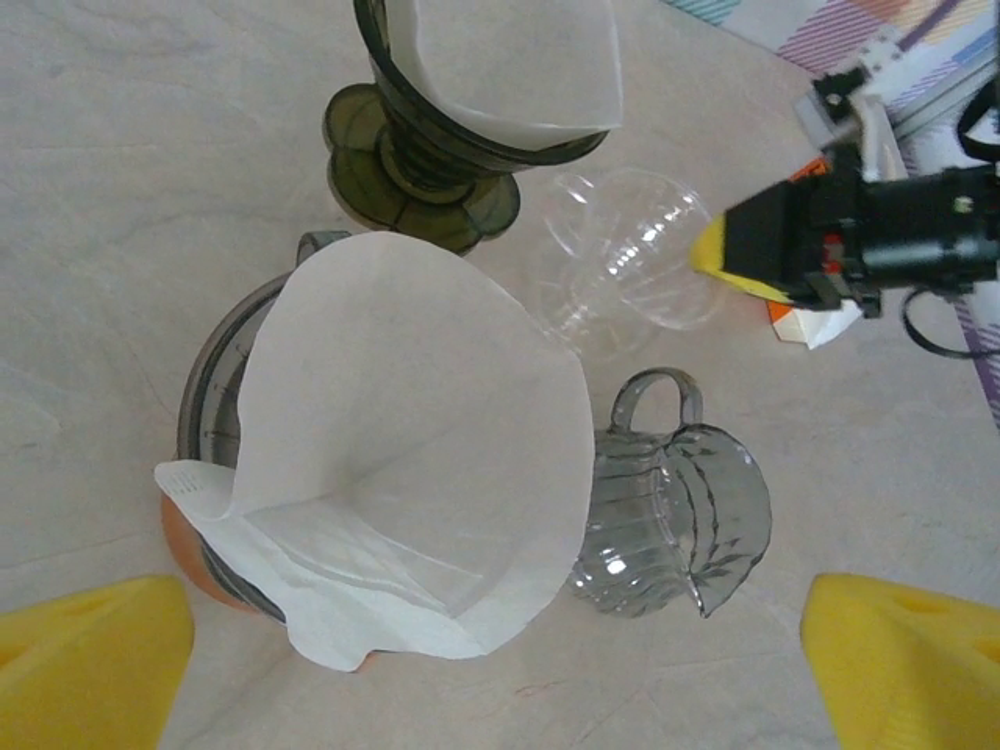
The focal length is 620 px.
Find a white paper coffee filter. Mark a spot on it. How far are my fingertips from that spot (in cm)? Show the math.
Where the fingertips would meet: pixel (496, 609), depth ≈ 9.3 cm
White paper coffee filter: pixel (403, 500), depth ≈ 20.2 cm
Ahead = object depth − fingertip depth = 20.2 − 9.3 = 10.9 cm
Right of the fingertips ≈ -3.0 cm
Down from the fingertips ≈ 0.6 cm
Distance = √(ahead² + right² + down²) = √(10.9² + (-3.0)² + 0.6²) = 11.3 cm
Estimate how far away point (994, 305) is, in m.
0.717
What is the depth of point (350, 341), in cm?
17.5
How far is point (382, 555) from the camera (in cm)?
17.7
